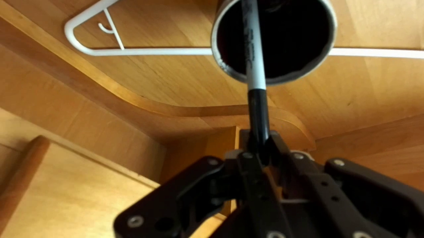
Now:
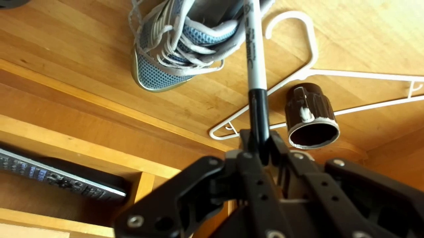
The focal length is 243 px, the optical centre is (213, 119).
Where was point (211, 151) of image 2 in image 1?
[70, 76]
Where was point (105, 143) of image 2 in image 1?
out of view
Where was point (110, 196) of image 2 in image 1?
out of view
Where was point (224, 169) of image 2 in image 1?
on the gripper
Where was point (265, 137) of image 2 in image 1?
on the gripper
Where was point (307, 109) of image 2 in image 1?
out of view
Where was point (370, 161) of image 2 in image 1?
[317, 154]
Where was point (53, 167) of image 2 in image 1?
out of view
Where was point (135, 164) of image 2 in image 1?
out of view
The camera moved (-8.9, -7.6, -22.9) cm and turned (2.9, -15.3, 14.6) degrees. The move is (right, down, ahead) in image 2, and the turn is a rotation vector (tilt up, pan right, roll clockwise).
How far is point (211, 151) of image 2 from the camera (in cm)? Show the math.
Match in image 1: (70, 76)
Lens distortion: small
With the camera's turn undone = (70, 76) rotated by (-2.9, 15.3, -14.6) degrees = (143, 118)
Shift in x = 143 − 211 = -68 px
Pixels from centre = 143 − 213 = -70 px
Depth = (focal length × move right − pixels from centre × move ahead) ÷ shift = (243 × (-8.9) − (-70) × (-22.9)) ÷ (-68) = (-2162.7 − 1603) ÷ (-68) = -3765.7 ÷ (-68) = 55.4 cm
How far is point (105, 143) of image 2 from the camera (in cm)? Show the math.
Match in image 1: out of view, so can't triangulate
Estimated depth ≈ 46.0 cm
